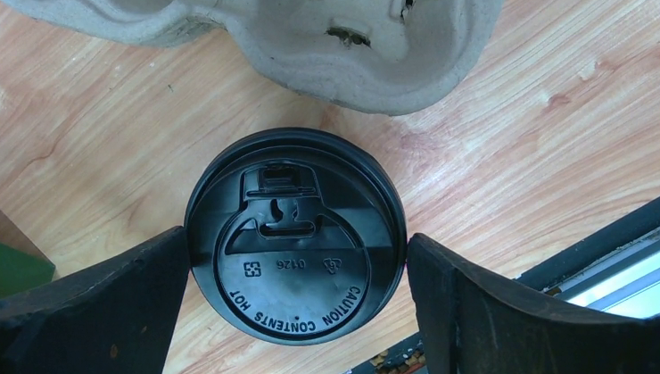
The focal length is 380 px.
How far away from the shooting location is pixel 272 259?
0.470ft

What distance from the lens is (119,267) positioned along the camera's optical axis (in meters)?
0.098

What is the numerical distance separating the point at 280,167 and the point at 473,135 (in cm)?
14.0

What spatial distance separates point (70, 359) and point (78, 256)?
228mm

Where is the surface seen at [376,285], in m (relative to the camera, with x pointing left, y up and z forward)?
(-0.018, -0.037, 0.145)

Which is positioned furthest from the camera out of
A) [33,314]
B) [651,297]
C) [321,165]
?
[651,297]

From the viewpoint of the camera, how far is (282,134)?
14.1 centimetres

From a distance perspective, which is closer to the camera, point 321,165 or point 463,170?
point 321,165

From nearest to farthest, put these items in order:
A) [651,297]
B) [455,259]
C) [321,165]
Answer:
[455,259]
[321,165]
[651,297]

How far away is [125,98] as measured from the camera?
0.759 feet

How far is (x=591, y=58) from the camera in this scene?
8.43 inches

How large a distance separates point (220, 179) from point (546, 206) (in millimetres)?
200

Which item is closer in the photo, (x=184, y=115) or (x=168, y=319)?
(x=168, y=319)

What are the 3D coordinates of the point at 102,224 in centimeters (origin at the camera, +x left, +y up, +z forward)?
(15.7, -2.6, 25.6)

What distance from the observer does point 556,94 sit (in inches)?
8.67

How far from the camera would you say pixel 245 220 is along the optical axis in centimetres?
14.0

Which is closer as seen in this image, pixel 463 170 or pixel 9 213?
pixel 463 170

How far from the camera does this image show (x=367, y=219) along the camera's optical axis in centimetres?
13.9

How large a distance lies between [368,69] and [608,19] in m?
0.149

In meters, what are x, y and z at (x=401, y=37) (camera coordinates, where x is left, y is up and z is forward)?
(-0.034, 0.071, 0.184)

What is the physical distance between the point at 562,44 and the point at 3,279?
0.353 m

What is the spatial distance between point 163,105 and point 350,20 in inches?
4.96

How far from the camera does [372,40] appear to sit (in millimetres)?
185
